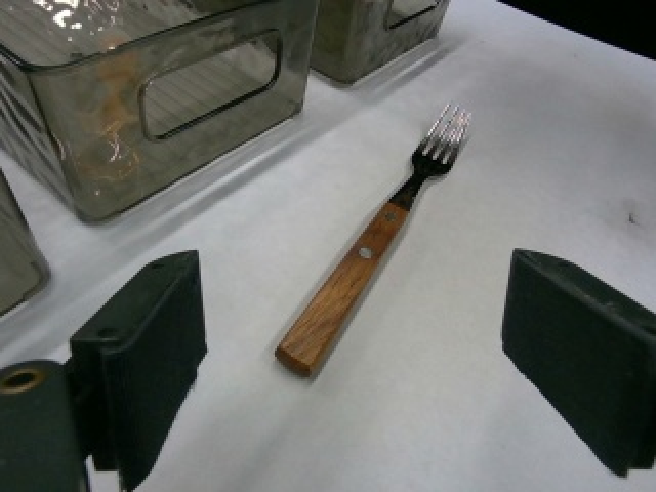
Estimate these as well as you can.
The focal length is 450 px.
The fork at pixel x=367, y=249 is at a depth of 202 mm.
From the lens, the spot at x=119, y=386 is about 64 mm away.
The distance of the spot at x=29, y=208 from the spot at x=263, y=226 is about 106 mm.
